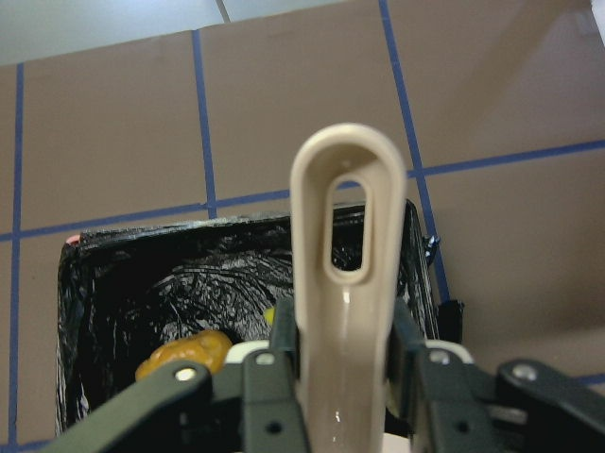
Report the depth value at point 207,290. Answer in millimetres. 458 mm
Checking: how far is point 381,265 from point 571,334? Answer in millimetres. 389 mm
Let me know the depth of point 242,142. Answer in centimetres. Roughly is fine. 52 cm
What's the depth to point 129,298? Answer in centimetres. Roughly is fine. 45 cm
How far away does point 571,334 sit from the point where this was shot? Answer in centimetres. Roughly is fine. 43 cm
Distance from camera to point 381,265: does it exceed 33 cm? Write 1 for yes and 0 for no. 0
